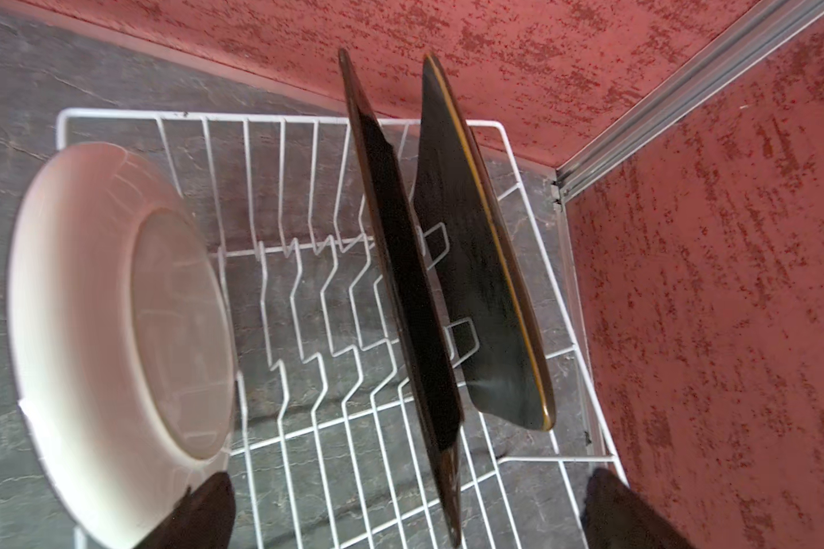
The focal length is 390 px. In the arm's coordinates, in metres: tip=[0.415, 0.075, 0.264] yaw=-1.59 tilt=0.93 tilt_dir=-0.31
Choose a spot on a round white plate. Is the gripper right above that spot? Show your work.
Round white plate: at (121, 341)
Spot straight below the gripper: (288, 468)
Gap right in the picture ≈ -0.086 m
Gap up in the picture ≈ 0.047 m
Picture right, in the arm's axes = (cos(yaw), sin(yaw)) = (cos(-1.59), sin(-1.59)) = (-0.019, -1.000)
Picture up, in the arm's axes = (-sin(yaw), cos(yaw)) = (1.000, -0.019)
Move = gap right · picture right + gap up · picture up = -0.086 · (-0.019, -1.000) + 0.047 · (1.000, -0.019) = (0.049, 0.085) m
Target = tip + move = (0.415, 0.075) + (0.049, 0.085) = (0.464, 0.160) m
Length of the move = √(0.049² + 0.085²) = 0.098 m
Lined up (within 0.02 m)? 0.098 ≥ 0.02, so no
